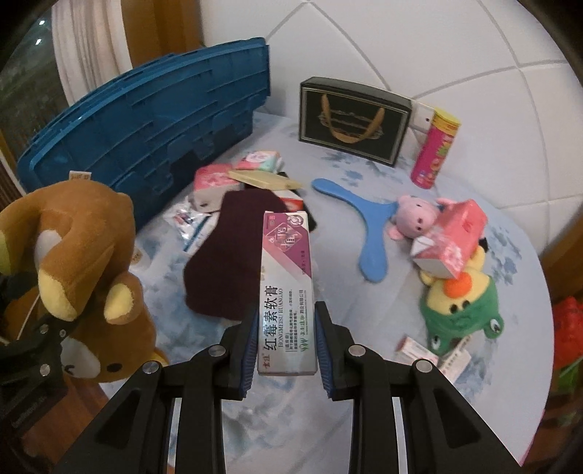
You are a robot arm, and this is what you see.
The blue boomerang at (x=368, y=226) lies, in relation to the dark maroon cloth at (x=233, y=255), on the right side of it in the image.
the black gift bag at (x=350, y=120) is the destination; in depth from the camera, the pink pig plush at (x=412, y=219) goes farther
Moving the dark maroon cloth at (x=233, y=255) over to the pink box at (x=452, y=237) requires a horizontal shift in the frame to the right.
To reach the dark maroon cloth at (x=233, y=255), the green-yellow frog plush at (x=459, y=310) would have to move horizontally in the image, toward the left.
To place the purple-and-white ointment box at (x=286, y=292) at the pink pig plush at (x=412, y=219), the robot would have to move it horizontally to the right in the image.
To place the purple-and-white ointment box at (x=286, y=292) at the pink can at (x=434, y=153), the robot would have to move it horizontally to the right in the image.
To reach the black gift bag at (x=350, y=120), the dark maroon cloth at (x=233, y=255) would have to move horizontally in the image, toward the right.
toward the pink can at (x=434, y=153), the camera-relative depth direction for the purple-and-white ointment box at (x=286, y=292): farther
